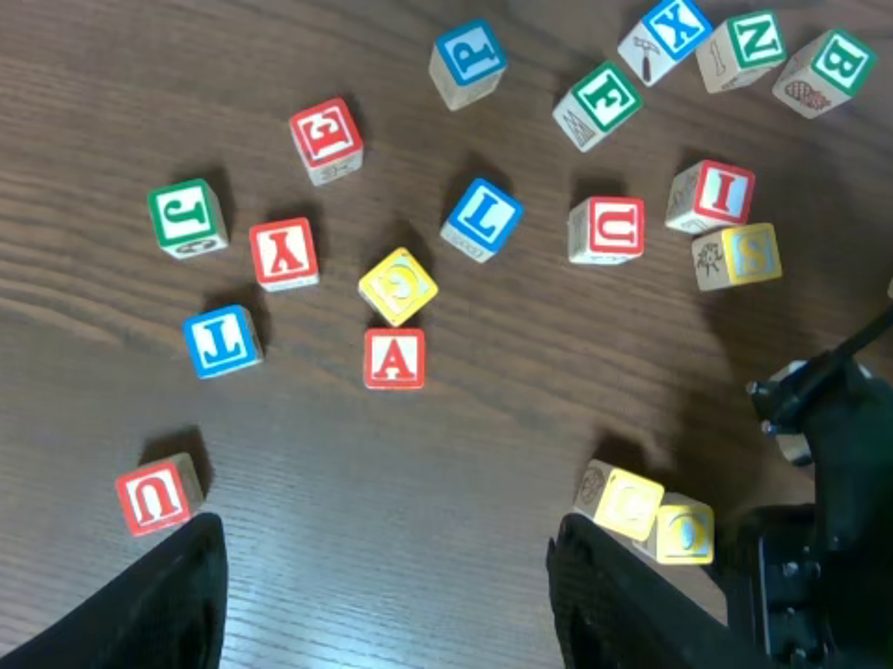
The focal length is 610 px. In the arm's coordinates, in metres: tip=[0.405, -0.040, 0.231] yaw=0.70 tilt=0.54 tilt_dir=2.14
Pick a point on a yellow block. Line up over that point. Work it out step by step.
Yellow block: pixel (399, 288)
Going straight down, the gripper lands at: (345, 429)
Error right in the picture ≈ 0.025 m
Error up in the picture ≈ 0.073 m
Picture right, in the arm's axes = (cos(yaw), sin(yaw)) = (cos(0.70), sin(0.70)) = (0.765, 0.644)
Picture up, in the arm's axes = (-sin(yaw), cos(yaw)) = (-0.644, 0.765)
Move = error right × picture right + error up × picture up = 0.025 × (0.765, 0.644) + 0.073 × (-0.644, 0.765) = (-0.028, 0.072) m
Goal = tip + move = (0.405, -0.040) + (-0.028, 0.072) = (0.377, 0.032) m
Distance to move = √((-0.028)² + 0.072²) = 0.077 m
Lined up before the move (within 0.02 m)? 0.077 ≥ 0.02, so no
